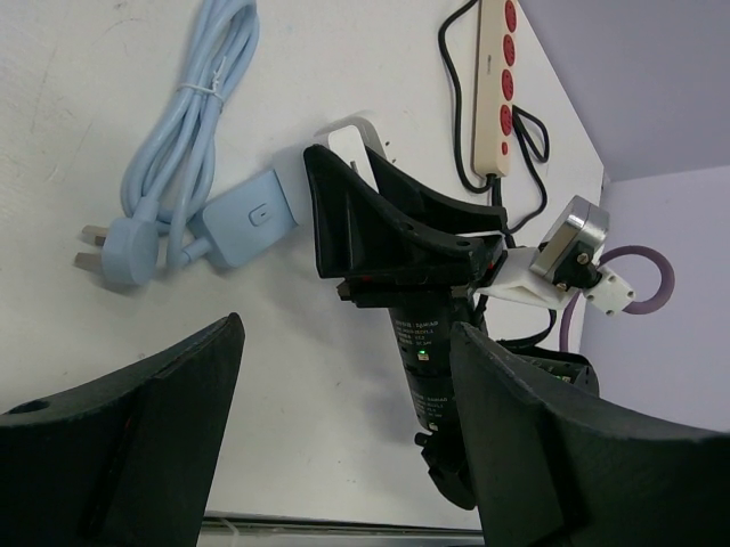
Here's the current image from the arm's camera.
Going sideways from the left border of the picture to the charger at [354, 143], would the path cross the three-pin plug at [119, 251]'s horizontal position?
yes
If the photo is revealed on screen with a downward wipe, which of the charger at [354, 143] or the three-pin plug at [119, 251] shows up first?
the charger
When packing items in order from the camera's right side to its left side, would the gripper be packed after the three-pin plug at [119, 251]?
no
